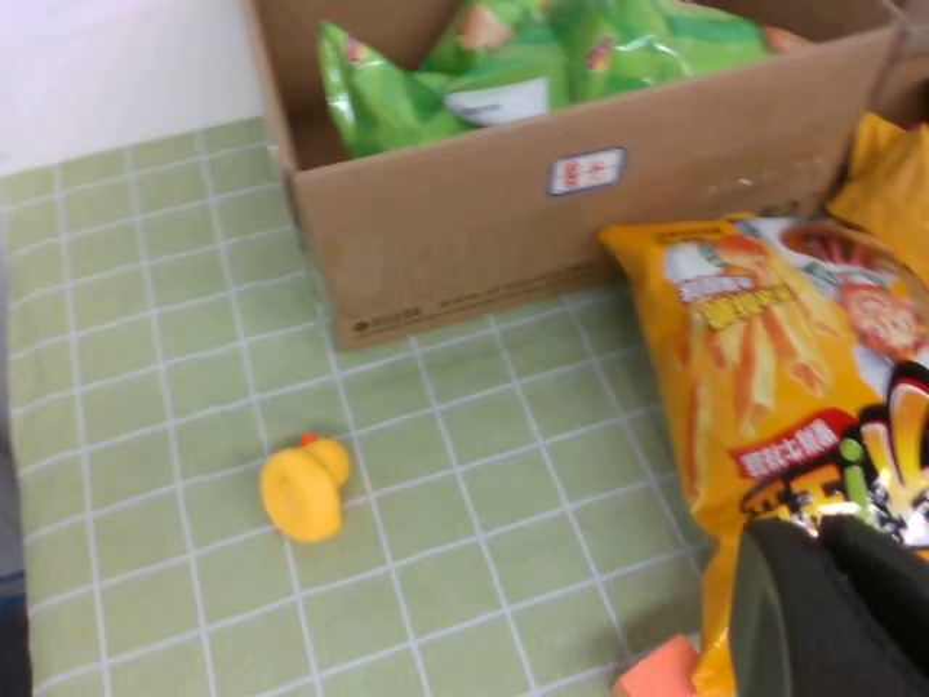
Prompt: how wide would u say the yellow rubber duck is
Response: 4.1 centimetres

